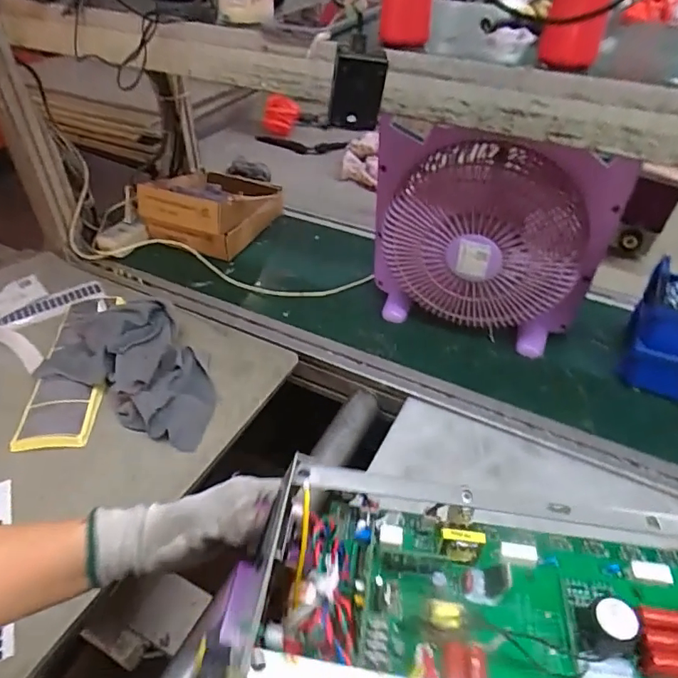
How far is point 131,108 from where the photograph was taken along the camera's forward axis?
45.30 inches

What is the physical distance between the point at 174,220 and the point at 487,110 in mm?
593

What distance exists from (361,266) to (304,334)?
0.627 feet

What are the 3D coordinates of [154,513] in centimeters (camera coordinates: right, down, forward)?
(-13.6, 12.8, 38.0)

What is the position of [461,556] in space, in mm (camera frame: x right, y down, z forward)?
(76, 135, 319)

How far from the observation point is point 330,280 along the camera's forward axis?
882 mm

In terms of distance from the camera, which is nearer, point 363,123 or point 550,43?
point 363,123

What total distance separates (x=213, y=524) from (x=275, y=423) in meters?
0.468

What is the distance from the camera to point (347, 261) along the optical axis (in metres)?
0.936

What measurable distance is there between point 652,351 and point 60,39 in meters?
0.864

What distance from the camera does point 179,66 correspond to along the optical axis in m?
0.586

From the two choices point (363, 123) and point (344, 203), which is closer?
point (363, 123)

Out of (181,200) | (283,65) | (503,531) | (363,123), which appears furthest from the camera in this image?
(181,200)

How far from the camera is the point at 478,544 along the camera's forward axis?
318 millimetres

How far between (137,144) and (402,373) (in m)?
0.866

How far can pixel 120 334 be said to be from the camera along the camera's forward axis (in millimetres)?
682

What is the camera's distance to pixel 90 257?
899 mm

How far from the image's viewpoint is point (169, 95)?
3.252ft

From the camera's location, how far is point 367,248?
3.211ft

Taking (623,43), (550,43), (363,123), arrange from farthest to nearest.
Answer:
1. (623,43)
2. (550,43)
3. (363,123)

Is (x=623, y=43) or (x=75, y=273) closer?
(x=623, y=43)

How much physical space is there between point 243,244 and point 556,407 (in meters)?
0.583

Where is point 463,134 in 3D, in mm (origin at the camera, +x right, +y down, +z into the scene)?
(154, -253, 640)
